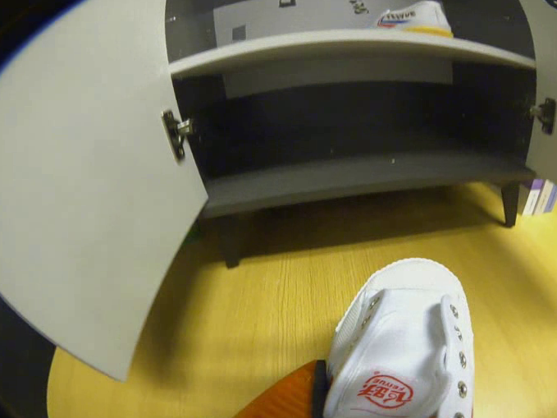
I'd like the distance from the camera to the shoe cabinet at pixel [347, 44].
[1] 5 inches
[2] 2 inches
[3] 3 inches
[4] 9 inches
[4] 9 inches
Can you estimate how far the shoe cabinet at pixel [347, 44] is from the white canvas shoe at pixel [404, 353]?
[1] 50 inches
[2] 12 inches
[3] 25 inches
[2] 12 inches
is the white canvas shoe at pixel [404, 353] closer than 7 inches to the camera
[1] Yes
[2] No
[1] Yes
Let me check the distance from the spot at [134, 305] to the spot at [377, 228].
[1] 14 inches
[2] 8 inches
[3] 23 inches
[1] 14 inches
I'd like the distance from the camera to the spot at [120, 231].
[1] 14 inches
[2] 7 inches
[2] 7 inches
